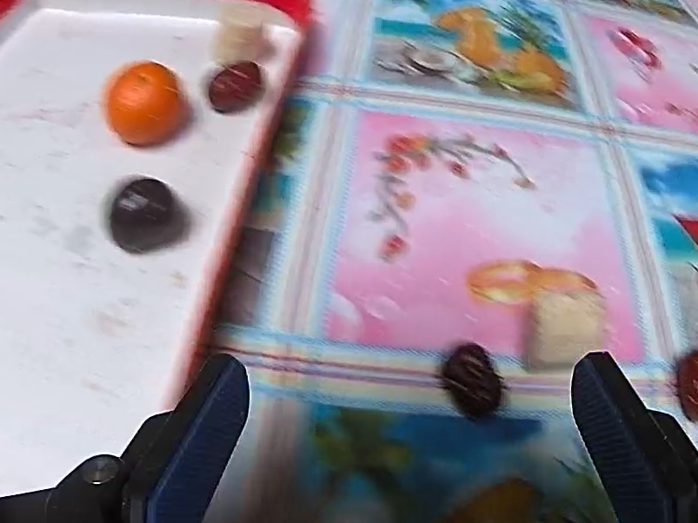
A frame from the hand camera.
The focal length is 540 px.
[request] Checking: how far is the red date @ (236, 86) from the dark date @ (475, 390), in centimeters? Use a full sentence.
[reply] Between the red date @ (236, 86) and the dark date @ (475, 390), the distance is 16.9 cm.
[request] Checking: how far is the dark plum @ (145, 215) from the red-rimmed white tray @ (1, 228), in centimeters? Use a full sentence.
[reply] Between the dark plum @ (145, 215) and the red-rimmed white tray @ (1, 228), the distance is 7.7 cm.
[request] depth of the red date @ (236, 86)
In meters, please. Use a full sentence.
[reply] In this image, the depth of the red date @ (236, 86) is roughly 0.234 m.
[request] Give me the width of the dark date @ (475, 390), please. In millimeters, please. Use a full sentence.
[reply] A gripper closing on the dark date @ (475, 390) needs an opening of about 17 mm.
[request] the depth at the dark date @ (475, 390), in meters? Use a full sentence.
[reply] Looking through the camera, the dark date @ (475, 390) is about 0.163 m away.
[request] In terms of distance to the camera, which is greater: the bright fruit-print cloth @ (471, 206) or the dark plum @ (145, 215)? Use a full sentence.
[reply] Of the bright fruit-print cloth @ (471, 206) and the dark plum @ (145, 215), the one with the larger depth is the bright fruit-print cloth.
